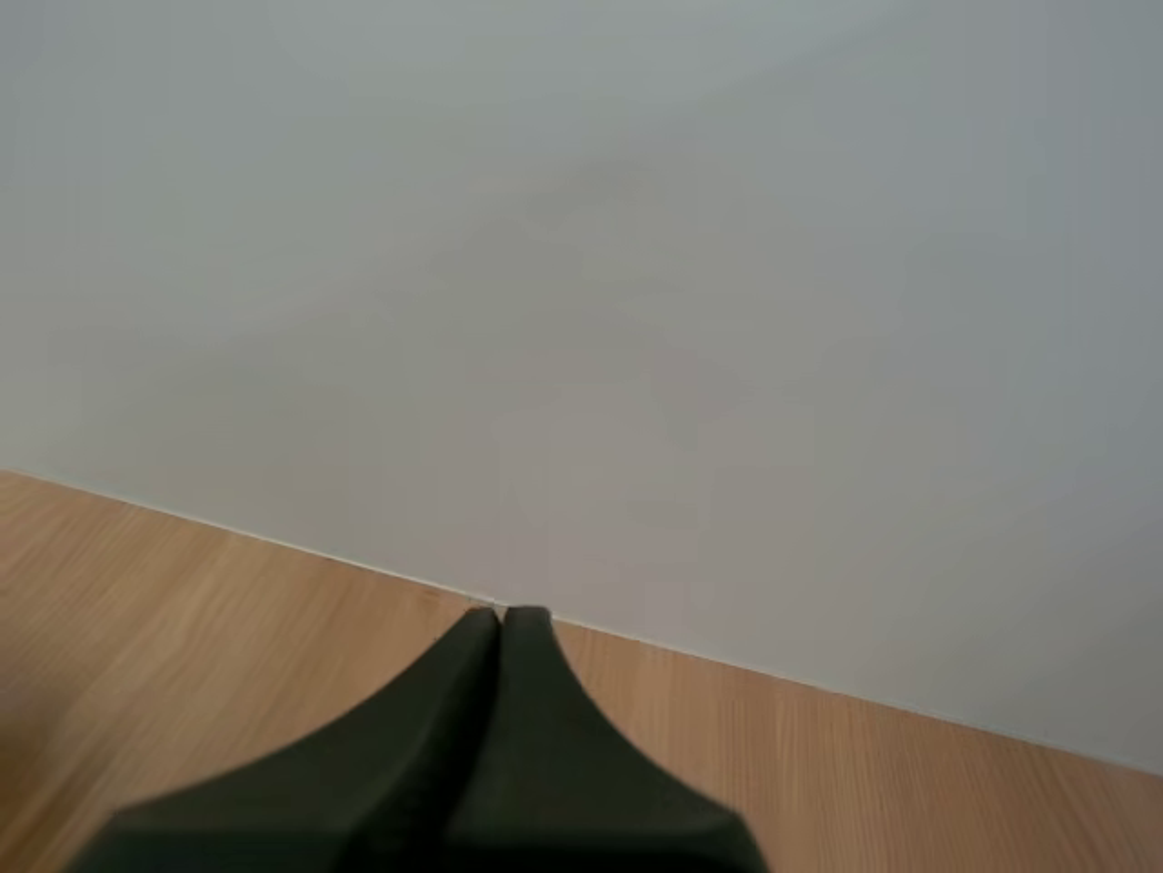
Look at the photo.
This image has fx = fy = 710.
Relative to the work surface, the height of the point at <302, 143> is 10in.
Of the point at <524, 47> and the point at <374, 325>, the point at <524, 47> is higher.
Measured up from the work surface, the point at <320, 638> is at 0in.
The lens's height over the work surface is 13in.
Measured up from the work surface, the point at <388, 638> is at 0in.
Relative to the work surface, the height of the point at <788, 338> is 9in.
